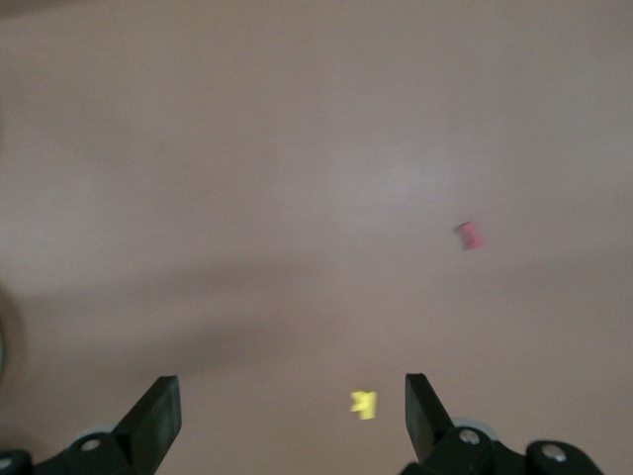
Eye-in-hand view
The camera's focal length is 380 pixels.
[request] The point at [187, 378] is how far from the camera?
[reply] 0.454 m
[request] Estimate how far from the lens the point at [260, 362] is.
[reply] 0.457 m
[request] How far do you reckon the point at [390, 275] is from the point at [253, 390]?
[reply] 0.214 m
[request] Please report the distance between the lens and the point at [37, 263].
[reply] 0.443 m
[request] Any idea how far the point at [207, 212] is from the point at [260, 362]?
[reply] 0.189 m
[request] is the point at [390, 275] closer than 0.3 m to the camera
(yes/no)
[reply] no
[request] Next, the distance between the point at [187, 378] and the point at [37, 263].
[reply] 0.221 m
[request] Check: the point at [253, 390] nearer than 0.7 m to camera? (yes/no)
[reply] yes
